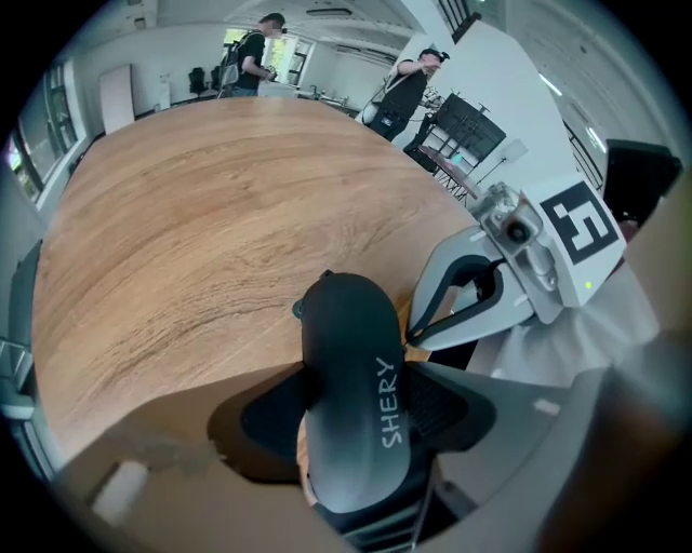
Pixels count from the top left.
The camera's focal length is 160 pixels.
Question: is the spot at <285, 348> closer than 290 mm to the camera
Yes or no?
Answer: yes

Question: I want to know how far the spot at <225, 340> is from the camera.
Answer: about 103 mm

Question: The spot at <482, 176> closer than the spot at <340, 211>? Yes or no?
Answer: no

Question: Need depth of the spot at <271, 286> from the camera.
Answer: about 136 mm

